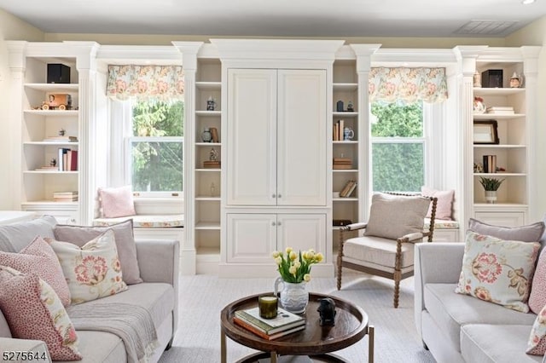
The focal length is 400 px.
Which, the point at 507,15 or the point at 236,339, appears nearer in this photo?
the point at 236,339

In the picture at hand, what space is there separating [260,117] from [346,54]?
121 centimetres

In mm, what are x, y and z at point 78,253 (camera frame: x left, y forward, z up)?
(1076, 2199, -398)

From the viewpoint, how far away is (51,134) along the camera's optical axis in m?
4.84

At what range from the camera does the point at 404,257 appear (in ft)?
11.6

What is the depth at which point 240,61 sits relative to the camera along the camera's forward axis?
4.28 metres

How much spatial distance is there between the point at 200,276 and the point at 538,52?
448 centimetres

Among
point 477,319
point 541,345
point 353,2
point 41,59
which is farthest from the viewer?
point 41,59

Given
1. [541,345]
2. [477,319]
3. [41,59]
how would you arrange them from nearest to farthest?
[541,345] → [477,319] → [41,59]

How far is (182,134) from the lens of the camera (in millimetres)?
5008

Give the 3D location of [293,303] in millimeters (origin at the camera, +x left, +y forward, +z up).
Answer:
(-105, 2078, -639)

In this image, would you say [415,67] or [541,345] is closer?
[541,345]

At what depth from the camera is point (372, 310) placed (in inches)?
132

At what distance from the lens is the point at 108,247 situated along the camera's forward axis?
7.67 ft

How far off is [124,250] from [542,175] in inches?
171

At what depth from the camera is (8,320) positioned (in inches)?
58.9

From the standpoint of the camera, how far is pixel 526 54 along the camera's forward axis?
443cm

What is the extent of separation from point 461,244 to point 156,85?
3767 millimetres

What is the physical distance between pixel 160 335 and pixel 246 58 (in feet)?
9.74

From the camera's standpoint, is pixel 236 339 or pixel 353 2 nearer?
pixel 236 339

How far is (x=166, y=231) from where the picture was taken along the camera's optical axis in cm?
452

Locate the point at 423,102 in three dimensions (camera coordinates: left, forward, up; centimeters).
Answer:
(-193, 509, 101)

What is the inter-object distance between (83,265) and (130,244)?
38 centimetres
